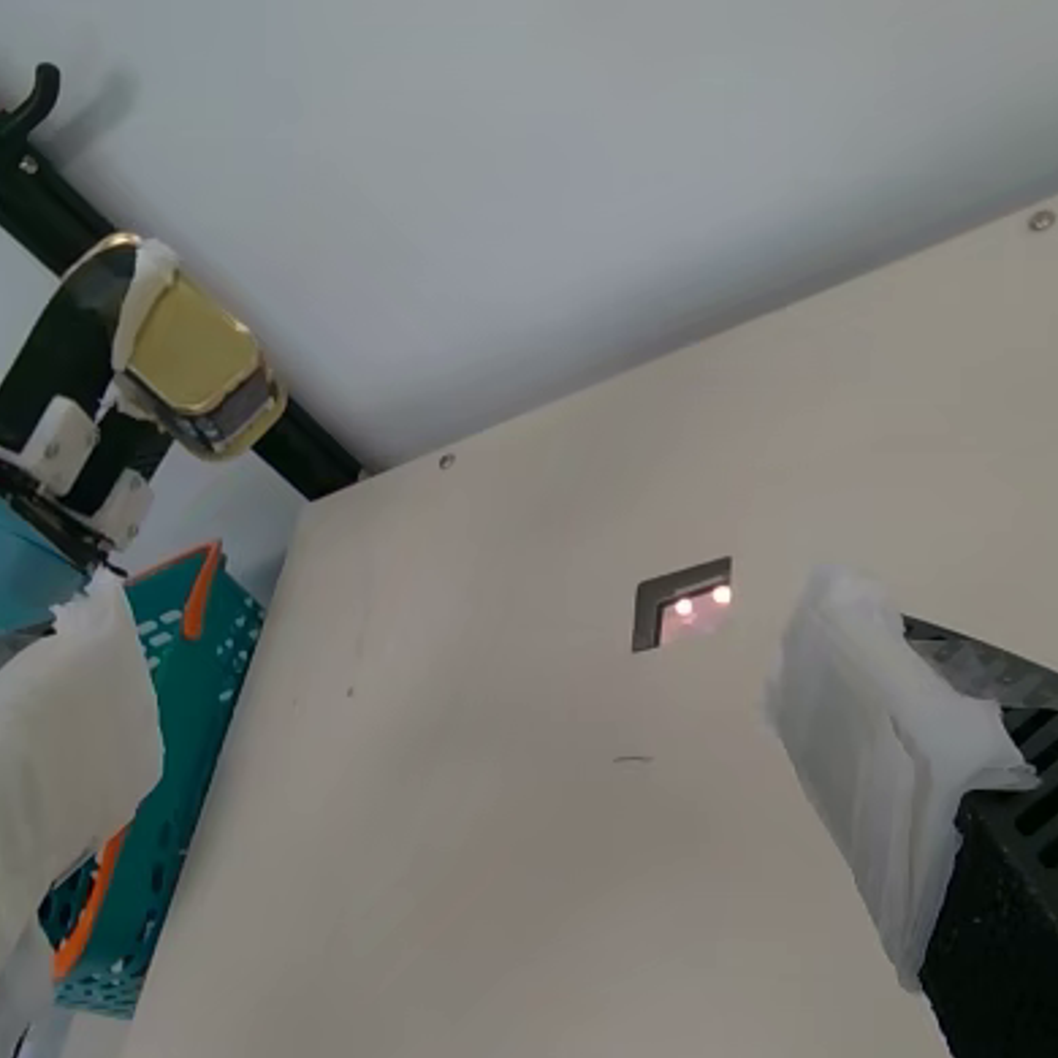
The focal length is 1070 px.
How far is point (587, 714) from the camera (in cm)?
60.6
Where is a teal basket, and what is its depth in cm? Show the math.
Position in the image: (183, 788)
Edges: (88, 1010), (209, 548)
Size in the image = √((209 − 88)² + (1010 − 548)²) = 478 px
Physical size ≈ 36.9 cm
Depth = focal length × physical size ÷ size in the image = 1070 × 36.9 ÷ 478 = 82.6 cm
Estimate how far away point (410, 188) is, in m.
0.718
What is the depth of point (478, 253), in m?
0.751
